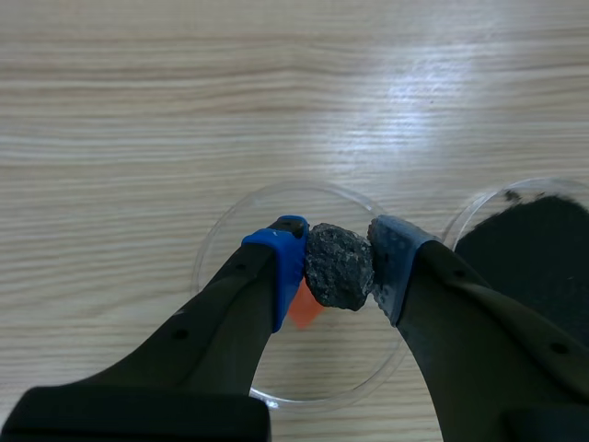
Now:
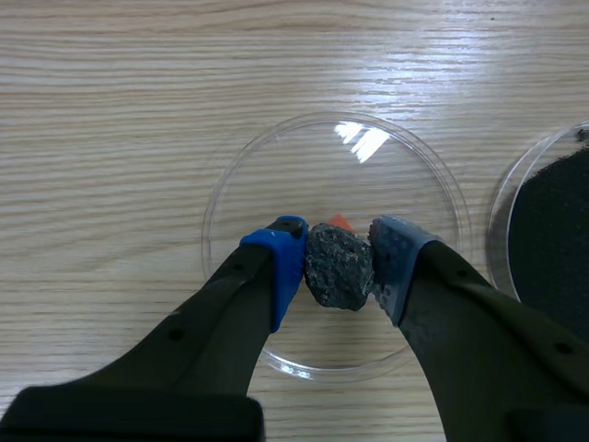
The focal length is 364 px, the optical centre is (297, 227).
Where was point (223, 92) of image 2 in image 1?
[210, 163]
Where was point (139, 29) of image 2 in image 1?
[140, 113]
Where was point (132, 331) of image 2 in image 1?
hidden
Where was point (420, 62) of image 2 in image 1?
[374, 137]
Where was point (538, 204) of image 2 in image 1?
[476, 254]
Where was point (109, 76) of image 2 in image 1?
[113, 151]
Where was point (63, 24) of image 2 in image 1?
[76, 109]
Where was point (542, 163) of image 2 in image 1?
[478, 219]
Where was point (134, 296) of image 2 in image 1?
[131, 339]
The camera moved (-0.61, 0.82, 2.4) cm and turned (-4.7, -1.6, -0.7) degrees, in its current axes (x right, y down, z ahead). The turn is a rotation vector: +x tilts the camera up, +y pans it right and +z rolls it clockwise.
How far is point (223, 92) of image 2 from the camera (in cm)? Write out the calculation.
Same point in image 1: (210, 163)
Lens distortion: small
With the camera's turn undone = (210, 163) rotated by (4.7, 1.6, 0.7) degrees = (220, 131)
Parallax in y = 131 - 92 = 39 px
Pixels from centre = 131 - 227 = -96 px
Depth = (focal length * move down - pixels from centre * move ahead) / parallax = (364 * 0.82 - (-96) * 2.4) / 39 = (298.48 - (-230.4)) / 39 = 528.88 / 39 = 13.6 cm
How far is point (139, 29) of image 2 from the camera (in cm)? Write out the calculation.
Same point in image 1: (140, 113)
Lens distortion: small
With the camera's turn undone = (140, 113) rotated by (4.7, 1.6, 0.7) degrees = (149, 79)
Parallax in y = 79 - 29 = 50 px
Pixels from centre = 79 - 227 = -148 px
Depth = (focal length * move down - pixels from centre * move ahead) / parallax = (364 * 0.82 - (-148) * 2.4) / 50 = (298.48 - (-355.2)) / 50 = 653.68 / 50 = 13.1 cm
